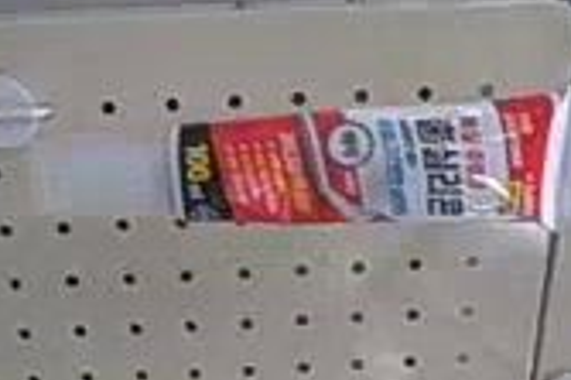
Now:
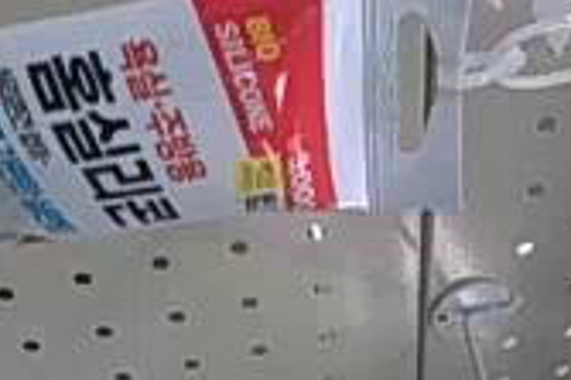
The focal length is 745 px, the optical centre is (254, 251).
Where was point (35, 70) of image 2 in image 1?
[418, 122]
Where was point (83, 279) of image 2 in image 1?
[302, 320]
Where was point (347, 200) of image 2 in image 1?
[546, 216]
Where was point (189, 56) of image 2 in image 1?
[495, 126]
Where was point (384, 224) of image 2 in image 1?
[514, 313]
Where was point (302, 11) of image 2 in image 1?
[544, 114]
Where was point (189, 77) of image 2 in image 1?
[491, 135]
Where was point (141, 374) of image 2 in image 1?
out of view
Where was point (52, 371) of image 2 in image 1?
out of view
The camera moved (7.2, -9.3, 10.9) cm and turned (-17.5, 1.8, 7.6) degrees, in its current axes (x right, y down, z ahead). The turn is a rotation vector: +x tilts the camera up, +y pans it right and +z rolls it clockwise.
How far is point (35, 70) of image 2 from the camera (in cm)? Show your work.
Match in image 1: (418, 122)
Lens distortion: small
With the camera's turn undone = (418, 122) rotated by (17.5, -1.8, -7.6) degrees = (374, -154)
Parallax in x = 374 - 35 = 339 px
Pixels from centre = 374 - 254 = 120 px
Depth = (focal length * move right - pixels from centre * move ahead) / parallax = (745 * 7.2 - 120 * 10.9) / 339 = (5364 - 1308) / 339 = 4056 / 339 = 12.0 cm
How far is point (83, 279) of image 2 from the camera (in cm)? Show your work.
Match in image 1: (302, 320)
Lens distortion: small
With the camera's turn undone = (302, 320) rotated by (17.5, -1.8, -7.6) degrees = (273, 85)
Parallax in y = 85 - 279 = -194 px
Pixels from centre = 85 - 251 = -166 px
Depth = (focal length * move down - pixels from centre * move ahead) / parallax = (745 * (-9.3) - (-166) * 10.9) / (-194) = (-6928.5 - (-1809.4)) / (-194) = -5119.1 / (-194) = 26.4 cm
